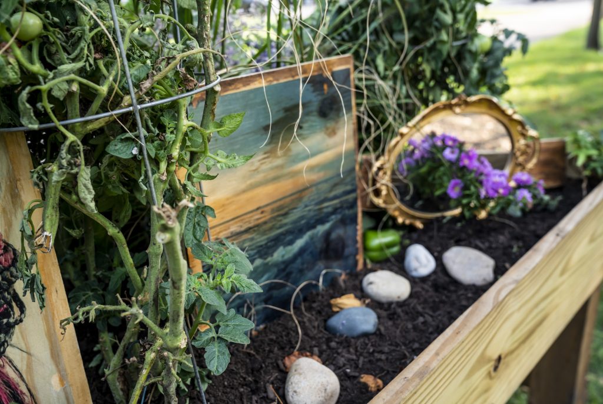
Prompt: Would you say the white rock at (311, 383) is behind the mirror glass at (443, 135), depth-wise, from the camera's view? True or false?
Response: False.

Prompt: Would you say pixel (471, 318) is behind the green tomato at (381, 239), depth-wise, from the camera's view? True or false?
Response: False.

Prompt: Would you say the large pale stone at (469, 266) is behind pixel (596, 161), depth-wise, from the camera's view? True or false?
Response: False.

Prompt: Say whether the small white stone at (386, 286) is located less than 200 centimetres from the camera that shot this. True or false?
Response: True.

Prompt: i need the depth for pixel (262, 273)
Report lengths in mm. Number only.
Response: 1160

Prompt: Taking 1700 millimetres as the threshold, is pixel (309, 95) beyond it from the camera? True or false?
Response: False.

